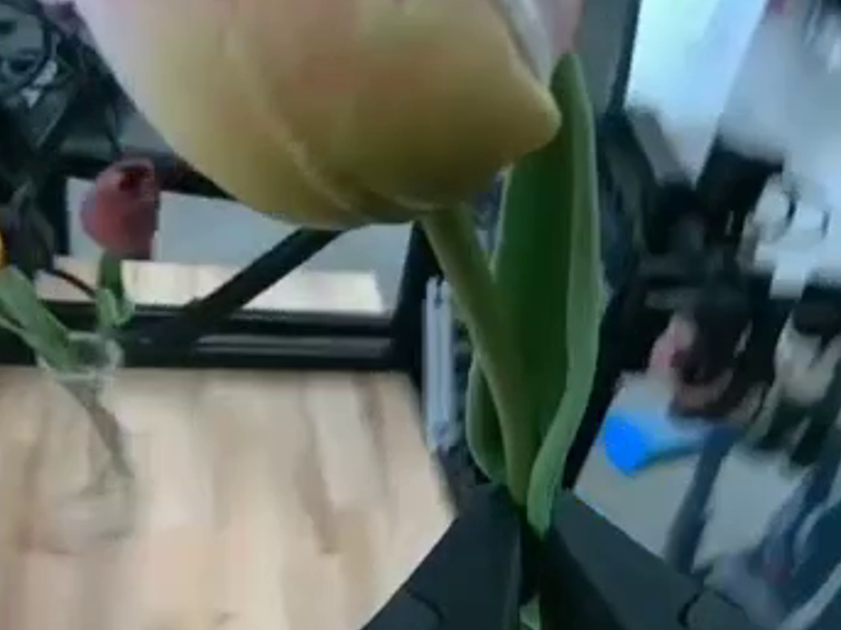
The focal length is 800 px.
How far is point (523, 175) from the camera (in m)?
0.096
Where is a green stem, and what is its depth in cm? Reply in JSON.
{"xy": [452, 231], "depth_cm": 9.0}
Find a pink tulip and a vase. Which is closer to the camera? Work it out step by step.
Pink tulip: pixel (332, 60), depth: about 7.4 cm
Vase: pixel (87, 484), depth: about 62.4 cm
Compare the depths: 7.4 < 62.4
Closer to the camera: pink tulip
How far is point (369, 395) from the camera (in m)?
0.791
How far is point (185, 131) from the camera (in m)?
0.081
